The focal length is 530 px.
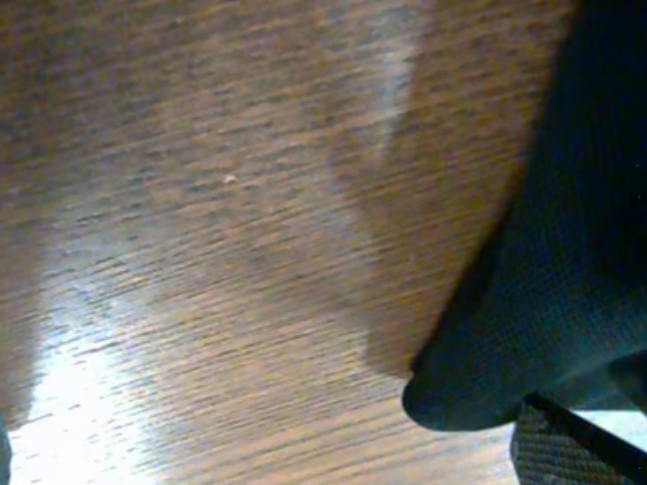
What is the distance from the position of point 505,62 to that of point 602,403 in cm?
7.8

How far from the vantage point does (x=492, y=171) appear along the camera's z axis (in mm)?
85

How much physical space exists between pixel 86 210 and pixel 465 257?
0.06 meters

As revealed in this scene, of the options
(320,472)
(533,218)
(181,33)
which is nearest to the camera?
(181,33)

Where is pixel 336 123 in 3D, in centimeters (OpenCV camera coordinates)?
(0.2, -1.7, 7.3)

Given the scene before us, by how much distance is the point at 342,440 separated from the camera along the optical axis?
122 mm

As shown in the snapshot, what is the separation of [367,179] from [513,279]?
3.3 cm

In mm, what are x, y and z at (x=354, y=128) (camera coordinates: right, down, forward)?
(4, -16, 75)

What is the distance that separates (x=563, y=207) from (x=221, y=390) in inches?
2.70

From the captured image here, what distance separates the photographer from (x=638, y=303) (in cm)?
9.1

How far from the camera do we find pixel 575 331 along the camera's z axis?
0.309 ft

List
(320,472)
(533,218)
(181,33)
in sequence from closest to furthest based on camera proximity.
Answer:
(181,33), (533,218), (320,472)

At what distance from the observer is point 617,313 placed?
0.09 meters

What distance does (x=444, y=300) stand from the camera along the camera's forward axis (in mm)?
101

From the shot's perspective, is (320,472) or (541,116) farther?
(320,472)

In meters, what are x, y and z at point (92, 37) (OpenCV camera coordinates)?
(-0.027, -0.024, 0.059)

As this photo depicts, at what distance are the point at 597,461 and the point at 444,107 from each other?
54 mm

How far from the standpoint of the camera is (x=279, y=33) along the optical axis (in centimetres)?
6.4

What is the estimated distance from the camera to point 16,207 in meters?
0.07

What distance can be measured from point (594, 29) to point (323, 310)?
0.06 meters

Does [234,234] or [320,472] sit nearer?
[234,234]

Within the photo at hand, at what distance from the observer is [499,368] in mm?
101
